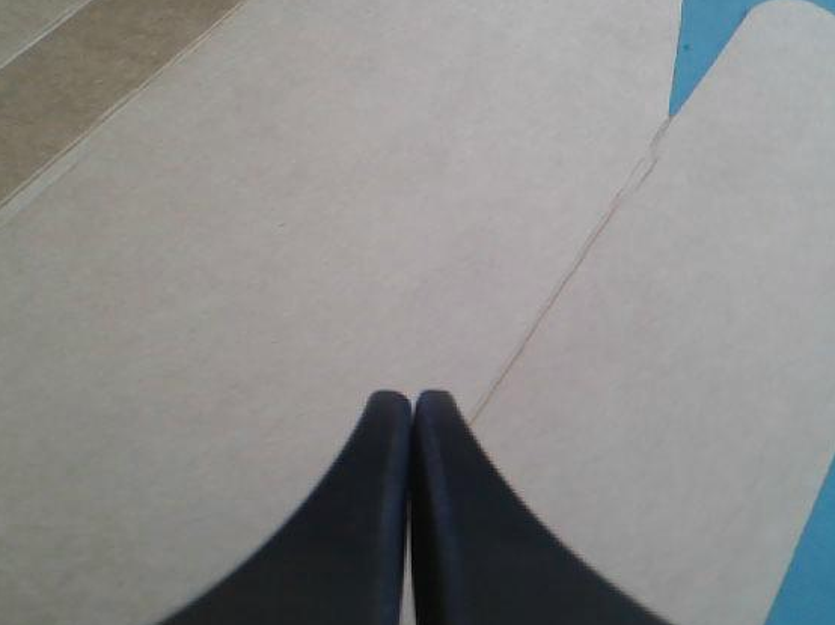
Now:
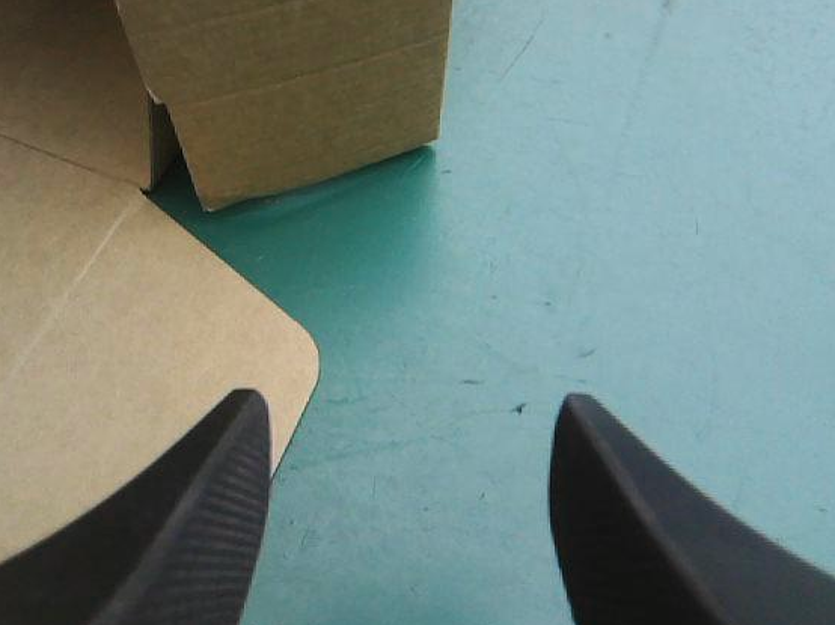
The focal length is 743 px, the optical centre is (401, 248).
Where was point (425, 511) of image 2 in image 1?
hidden
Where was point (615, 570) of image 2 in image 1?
on the gripper
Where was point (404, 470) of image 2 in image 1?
hidden
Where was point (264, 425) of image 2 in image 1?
on the gripper
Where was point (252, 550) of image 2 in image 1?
on the gripper
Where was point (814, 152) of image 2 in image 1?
out of view
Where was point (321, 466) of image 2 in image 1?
hidden
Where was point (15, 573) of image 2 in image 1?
on the gripper
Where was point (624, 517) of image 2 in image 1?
on the gripper
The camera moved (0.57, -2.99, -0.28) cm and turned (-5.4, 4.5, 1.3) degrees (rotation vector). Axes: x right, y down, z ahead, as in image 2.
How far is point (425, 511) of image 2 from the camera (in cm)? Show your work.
Match in image 1: hidden, so can't triangulate
Depth ≈ 24.5 cm
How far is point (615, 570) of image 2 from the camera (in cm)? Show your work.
Match in image 1: it moves with the camera, so can't triangulate
Depth ≈ 9.1 cm
